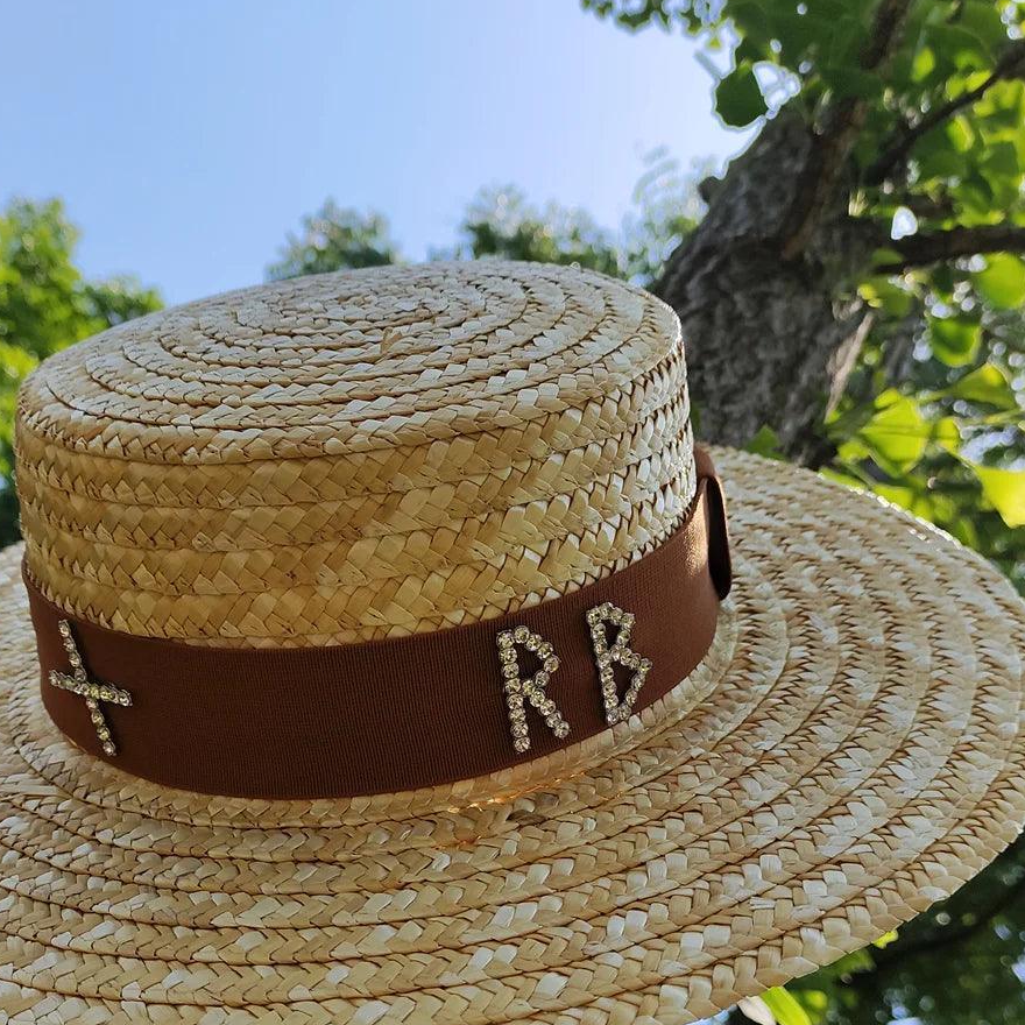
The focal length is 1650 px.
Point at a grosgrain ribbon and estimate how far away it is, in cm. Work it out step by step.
Position in the image: (375, 681)
Edges: (63, 732), (716, 620)
Apparent span = sqrt((716 - 63)**2 + (732 - 620)**2) = 663 px
Physical span ~ 16.7 cm
Distance from the camera = focal length * physical span / apparent span = 1650 * 16.7 / 663 = 41.6 cm
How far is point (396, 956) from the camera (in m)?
0.383
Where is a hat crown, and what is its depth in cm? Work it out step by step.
Position in the image: (357, 451)
Edges: (21, 501), (686, 407)
Apparent span = sqrt((686 - 21)**2 + (501 - 407)**2) = 672 px
Physical span ~ 16.7 cm
Distance from the camera = focal length * physical span / apparent span = 1650 * 16.7 / 672 = 41.0 cm
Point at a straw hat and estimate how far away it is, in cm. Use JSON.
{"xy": [415, 585], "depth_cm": 39.7}
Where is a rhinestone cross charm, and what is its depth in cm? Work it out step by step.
Position in the image: (87, 688)
Edges: (58, 620), (114, 753)
Apparent span = sqrt((114 - 58)**2 + (753 - 620)**2) = 144 px
Physical span ~ 3.8 cm
Distance from the camera = focal length * physical span / apparent span = 1650 * 3.8 / 144 = 43.5 cm
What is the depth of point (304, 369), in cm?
42.5
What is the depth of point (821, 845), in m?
0.402
